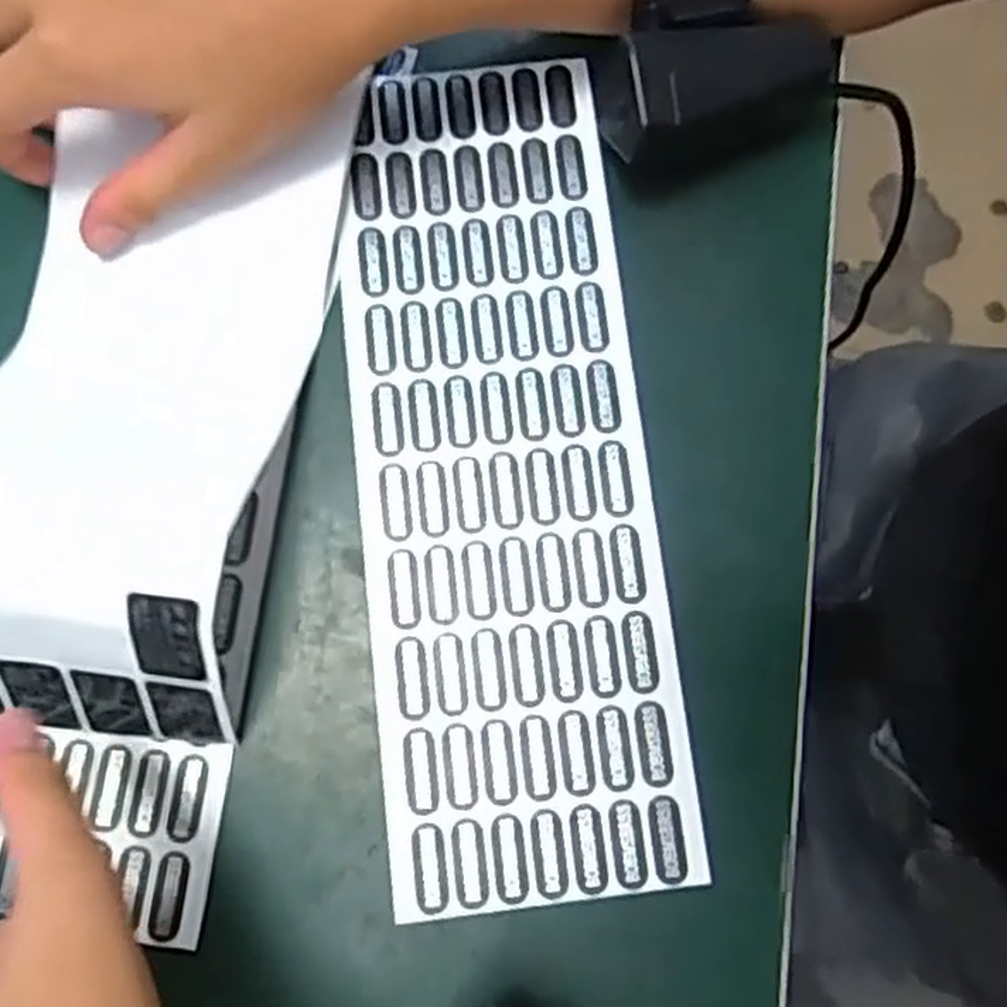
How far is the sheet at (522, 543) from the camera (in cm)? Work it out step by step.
Opposite edges: (460, 72), (556, 907)
True size ≈ 26.4 cm
Size in pixels = √((556 - 460)² + (907 - 72)²) = 841 px
Focal length ≈ 980 px
Depth = focal length × true size / size in pixels = 980 × 26.4 / 841 = 30.8 cm
